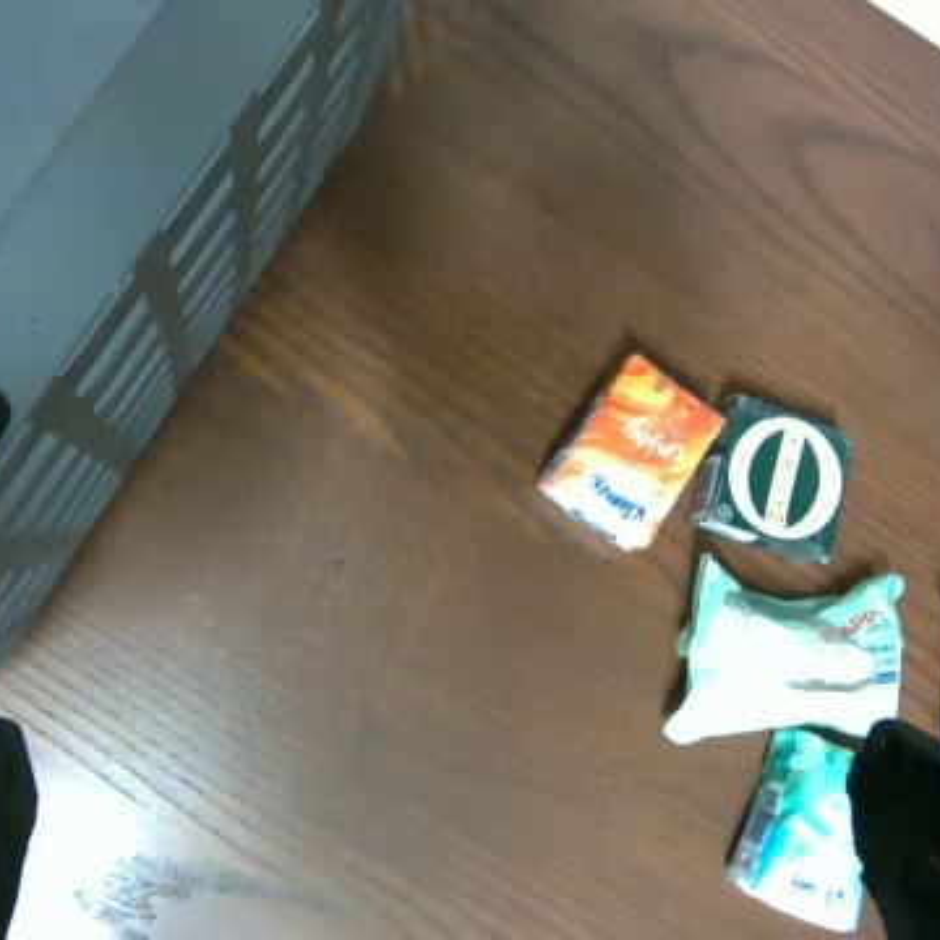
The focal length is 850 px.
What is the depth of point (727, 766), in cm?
39.1
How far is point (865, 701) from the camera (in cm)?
36.9
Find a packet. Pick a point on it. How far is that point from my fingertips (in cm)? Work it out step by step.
Where the fingertips would meet: at (426, 771), depth ≈ 9.5 cm
Packet: at (797, 661), depth ≈ 36.6 cm
Ahead = object depth - fingertip depth = 36.6 - 9.5 = 27.1 cm
Right of the fingertips ≈ 15.8 cm
Down from the fingertips ≈ 4.9 cm
Total distance = √(ahead² + right² + down²) = √(27.1² + 15.8² + 4.9²) = 31.7 cm
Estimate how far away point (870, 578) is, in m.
0.414
